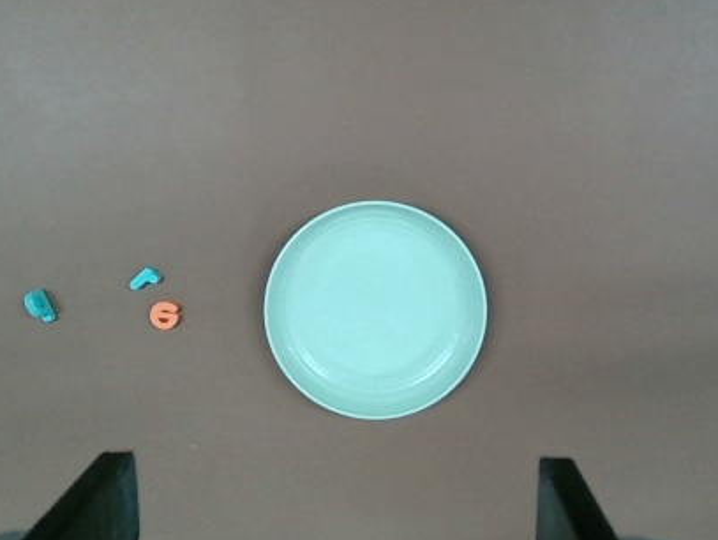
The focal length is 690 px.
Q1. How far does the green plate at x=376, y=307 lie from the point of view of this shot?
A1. 633 millimeters.

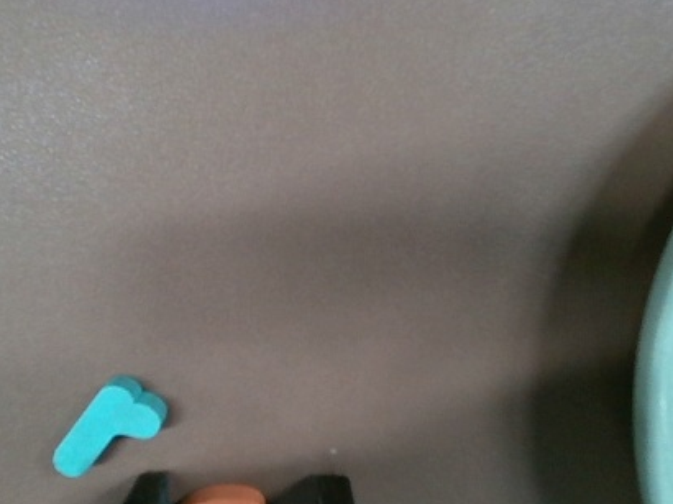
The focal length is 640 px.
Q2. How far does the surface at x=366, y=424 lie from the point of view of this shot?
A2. 154 millimeters.

